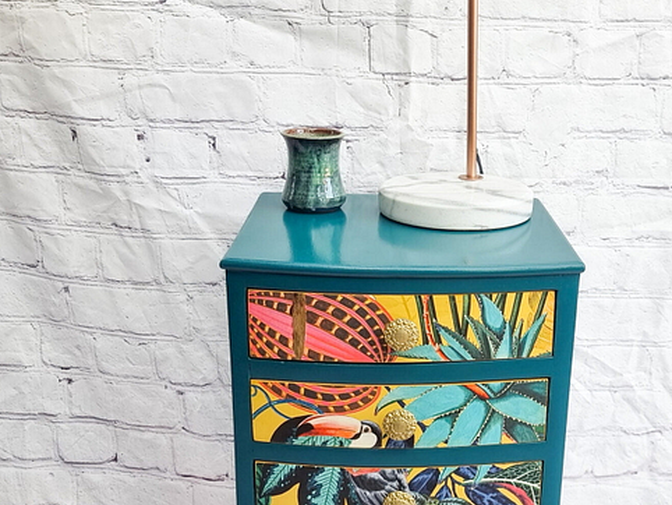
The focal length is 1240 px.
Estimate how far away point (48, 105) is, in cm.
153.5
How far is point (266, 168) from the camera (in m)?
1.560
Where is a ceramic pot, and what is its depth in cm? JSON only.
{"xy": [312, 170], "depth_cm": 138.2}
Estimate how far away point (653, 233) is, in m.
1.600
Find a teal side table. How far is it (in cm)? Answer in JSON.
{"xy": [398, 419], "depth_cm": 125.2}
